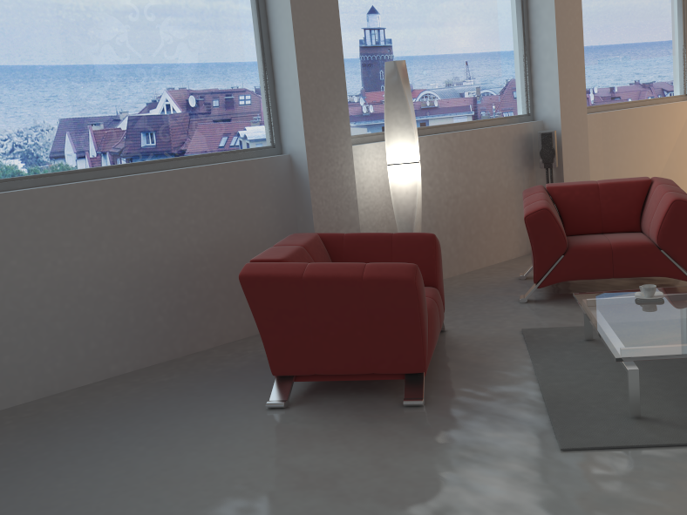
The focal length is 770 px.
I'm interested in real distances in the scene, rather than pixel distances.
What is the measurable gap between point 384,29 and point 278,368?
3114 millimetres

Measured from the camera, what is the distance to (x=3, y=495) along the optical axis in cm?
336

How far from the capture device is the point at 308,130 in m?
5.25

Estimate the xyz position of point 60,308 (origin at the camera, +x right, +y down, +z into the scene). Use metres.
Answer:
(-1.64, 0.30, 4.56)

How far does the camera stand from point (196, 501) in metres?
3.13

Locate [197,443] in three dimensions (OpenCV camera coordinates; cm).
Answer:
(-68, 87, 367)

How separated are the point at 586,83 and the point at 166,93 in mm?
4487

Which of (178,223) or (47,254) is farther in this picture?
(178,223)

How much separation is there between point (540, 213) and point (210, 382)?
8.19 feet

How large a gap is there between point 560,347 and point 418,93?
267 cm

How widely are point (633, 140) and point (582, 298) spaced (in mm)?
4219

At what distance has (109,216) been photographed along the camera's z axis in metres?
4.68

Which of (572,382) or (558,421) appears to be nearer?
(558,421)

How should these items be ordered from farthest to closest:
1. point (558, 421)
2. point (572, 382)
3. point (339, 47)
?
point (339, 47), point (572, 382), point (558, 421)

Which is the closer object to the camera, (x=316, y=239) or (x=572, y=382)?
(x=572, y=382)

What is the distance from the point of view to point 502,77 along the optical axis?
22.5 feet

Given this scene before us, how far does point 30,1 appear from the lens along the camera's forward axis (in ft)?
14.5

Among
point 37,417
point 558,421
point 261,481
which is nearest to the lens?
point 261,481

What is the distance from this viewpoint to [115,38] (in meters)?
4.73

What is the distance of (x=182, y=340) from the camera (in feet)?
16.6

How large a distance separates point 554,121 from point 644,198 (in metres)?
1.46

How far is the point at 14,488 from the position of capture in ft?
11.2

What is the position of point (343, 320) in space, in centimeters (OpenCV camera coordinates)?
(0, 32, 392)
